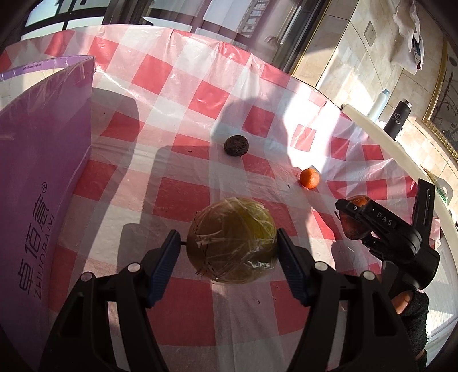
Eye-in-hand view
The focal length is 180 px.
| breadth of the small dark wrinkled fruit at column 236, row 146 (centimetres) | 4.0 |
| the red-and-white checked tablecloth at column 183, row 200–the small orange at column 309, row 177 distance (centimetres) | 22.6 |
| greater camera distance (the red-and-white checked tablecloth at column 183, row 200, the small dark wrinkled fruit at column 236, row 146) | small dark wrinkled fruit |
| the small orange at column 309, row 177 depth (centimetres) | 29.3 |
